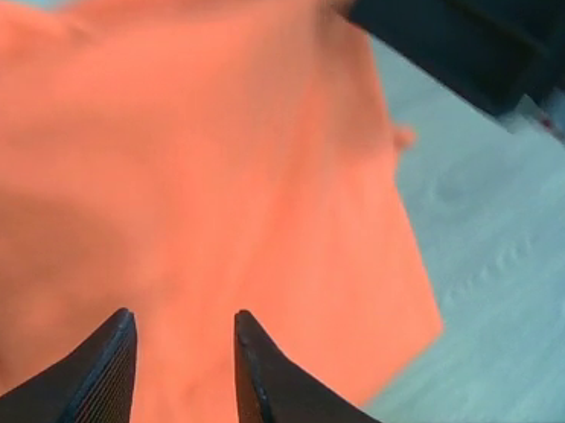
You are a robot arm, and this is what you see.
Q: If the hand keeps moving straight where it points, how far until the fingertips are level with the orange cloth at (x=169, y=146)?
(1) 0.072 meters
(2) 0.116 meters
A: (1)
